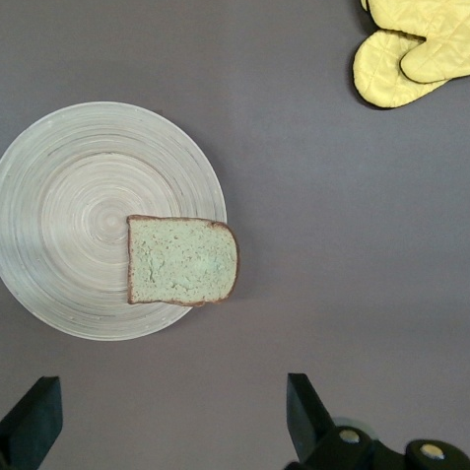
The hand-frame displacement from the fingertips to the plate seen at (95, 164) is 12.6cm to the left, 12.8cm up and 34.0cm forward.
The range from the camera to the bread seen at (182, 257) is 47.6cm.
